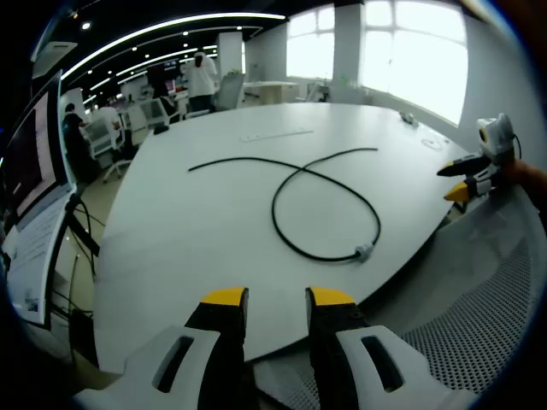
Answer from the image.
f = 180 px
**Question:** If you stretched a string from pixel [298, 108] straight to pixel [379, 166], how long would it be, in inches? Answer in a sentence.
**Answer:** The distance from pixel [298, 108] to pixel [379, 166] is 30.9 in.

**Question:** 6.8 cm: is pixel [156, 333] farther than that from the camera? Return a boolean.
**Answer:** true

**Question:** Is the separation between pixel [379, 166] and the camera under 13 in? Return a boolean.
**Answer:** false

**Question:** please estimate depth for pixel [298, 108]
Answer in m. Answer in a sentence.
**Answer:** From the viewpoint of this photo, pixel [298, 108] is 1.049 m away.

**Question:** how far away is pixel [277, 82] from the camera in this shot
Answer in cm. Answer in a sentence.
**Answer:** The range from the camera to pixel [277, 82] is 316.0 cm.

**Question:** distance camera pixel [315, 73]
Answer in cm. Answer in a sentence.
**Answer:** The distance between the lens and pixel [315, 73] is 282.5 cm.

